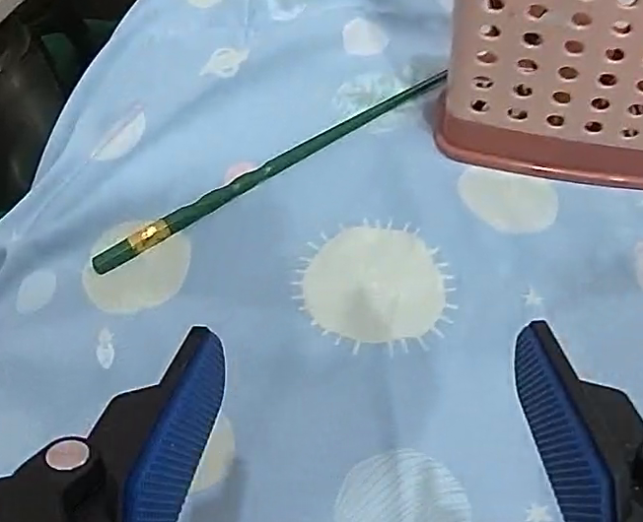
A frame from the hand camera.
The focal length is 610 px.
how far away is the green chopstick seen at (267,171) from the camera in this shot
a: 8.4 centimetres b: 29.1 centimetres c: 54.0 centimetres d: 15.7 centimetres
b
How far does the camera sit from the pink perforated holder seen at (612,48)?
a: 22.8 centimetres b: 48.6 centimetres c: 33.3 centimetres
a
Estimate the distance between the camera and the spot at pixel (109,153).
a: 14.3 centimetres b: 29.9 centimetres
b
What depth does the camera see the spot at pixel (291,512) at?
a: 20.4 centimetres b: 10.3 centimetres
a
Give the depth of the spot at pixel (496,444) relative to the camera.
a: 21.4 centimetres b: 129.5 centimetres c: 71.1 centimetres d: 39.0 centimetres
a
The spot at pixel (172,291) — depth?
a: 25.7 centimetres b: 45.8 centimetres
a
